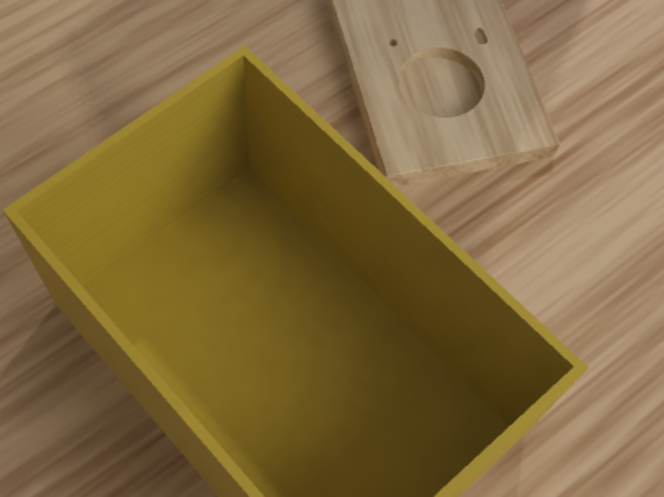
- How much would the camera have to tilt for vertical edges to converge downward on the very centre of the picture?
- about 28 degrees
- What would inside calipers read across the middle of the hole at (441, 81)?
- about 40 millimeters
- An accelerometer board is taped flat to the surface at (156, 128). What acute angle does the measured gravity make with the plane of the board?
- about 0 degrees
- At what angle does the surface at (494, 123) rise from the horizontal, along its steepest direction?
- about 0 degrees
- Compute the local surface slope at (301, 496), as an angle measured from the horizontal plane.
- about 0 degrees
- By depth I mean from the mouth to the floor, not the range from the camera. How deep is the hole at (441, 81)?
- about 7 millimeters
